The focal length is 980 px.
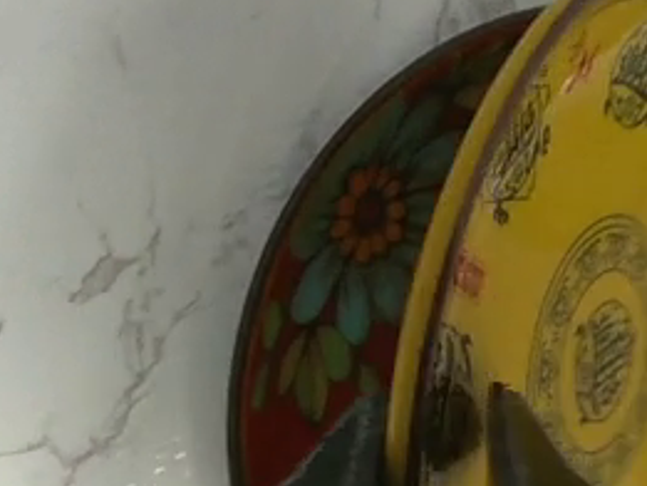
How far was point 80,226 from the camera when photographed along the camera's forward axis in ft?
0.585

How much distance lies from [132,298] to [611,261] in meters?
0.088

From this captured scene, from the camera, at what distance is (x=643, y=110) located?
172 mm

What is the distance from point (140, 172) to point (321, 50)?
41 millimetres

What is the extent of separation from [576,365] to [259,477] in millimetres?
61

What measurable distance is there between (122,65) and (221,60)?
1.8 centimetres

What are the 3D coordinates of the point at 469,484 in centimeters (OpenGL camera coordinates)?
(2.3, -3.7, -14.7)

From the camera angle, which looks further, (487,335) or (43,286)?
(43,286)

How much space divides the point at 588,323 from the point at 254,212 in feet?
0.218

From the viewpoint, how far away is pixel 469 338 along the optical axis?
14.8cm

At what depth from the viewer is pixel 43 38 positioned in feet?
0.571

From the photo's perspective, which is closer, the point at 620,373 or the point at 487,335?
the point at 487,335

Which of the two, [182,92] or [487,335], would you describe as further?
[182,92]

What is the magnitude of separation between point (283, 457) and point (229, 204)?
49 mm

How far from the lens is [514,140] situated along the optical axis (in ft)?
0.484

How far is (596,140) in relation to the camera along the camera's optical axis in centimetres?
16.7

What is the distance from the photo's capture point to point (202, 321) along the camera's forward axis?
0.612 ft

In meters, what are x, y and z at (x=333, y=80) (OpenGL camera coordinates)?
(0.002, 0.031, -0.190)

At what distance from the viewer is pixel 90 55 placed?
0.176 metres

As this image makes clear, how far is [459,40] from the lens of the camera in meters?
0.181

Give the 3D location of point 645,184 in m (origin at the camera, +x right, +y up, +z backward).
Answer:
(0.061, 0.011, -0.178)
